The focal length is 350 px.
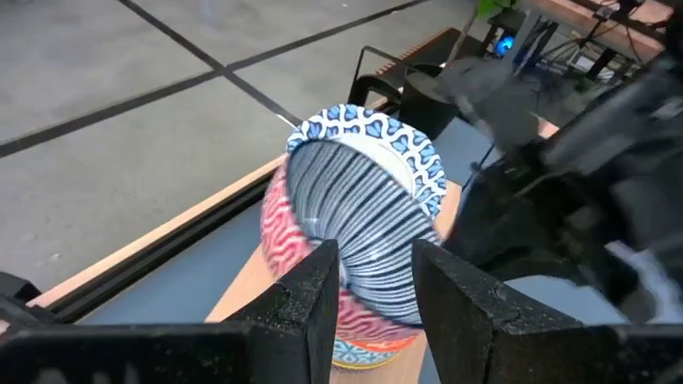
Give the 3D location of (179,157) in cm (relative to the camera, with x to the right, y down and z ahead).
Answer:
(-75.5, -17.6, 158.0)

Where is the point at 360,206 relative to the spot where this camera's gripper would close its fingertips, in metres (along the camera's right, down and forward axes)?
(0.003, -0.010, 0.176)

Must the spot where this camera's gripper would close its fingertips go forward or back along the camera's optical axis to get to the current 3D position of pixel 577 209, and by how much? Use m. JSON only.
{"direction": "forward", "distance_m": 0.060}

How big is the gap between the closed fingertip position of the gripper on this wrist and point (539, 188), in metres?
0.108

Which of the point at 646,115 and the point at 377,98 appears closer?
the point at 646,115

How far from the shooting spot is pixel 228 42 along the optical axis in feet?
7.615

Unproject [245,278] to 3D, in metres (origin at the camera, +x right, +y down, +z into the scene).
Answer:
(-0.098, 0.082, 0.342)

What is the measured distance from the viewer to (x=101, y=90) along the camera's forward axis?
1.718 meters

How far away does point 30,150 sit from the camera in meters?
1.404

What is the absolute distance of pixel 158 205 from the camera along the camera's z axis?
55.06 inches

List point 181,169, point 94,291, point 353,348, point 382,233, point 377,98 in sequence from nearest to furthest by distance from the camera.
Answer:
point 353,348
point 382,233
point 94,291
point 377,98
point 181,169

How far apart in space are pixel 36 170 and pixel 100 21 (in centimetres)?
124.7

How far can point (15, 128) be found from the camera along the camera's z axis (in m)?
1.439

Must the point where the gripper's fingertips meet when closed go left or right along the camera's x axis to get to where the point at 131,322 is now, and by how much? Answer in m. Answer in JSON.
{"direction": "left", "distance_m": 0.213}

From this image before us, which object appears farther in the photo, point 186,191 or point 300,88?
point 300,88

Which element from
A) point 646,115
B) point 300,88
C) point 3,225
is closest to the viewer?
point 646,115

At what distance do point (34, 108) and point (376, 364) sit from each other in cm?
196.6

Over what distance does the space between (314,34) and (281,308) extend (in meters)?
2.958

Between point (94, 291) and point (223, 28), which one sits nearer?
point (94, 291)

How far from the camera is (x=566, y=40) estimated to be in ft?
9.844

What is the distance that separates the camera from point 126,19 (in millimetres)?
2185

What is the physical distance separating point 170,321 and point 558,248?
338mm

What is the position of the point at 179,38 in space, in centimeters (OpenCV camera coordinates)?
(-105.2, -100.3, 219.0)

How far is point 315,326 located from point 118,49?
8.053 feet

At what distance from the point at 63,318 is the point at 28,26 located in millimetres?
2409

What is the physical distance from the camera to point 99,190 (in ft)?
4.487

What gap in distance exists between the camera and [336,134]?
443 millimetres
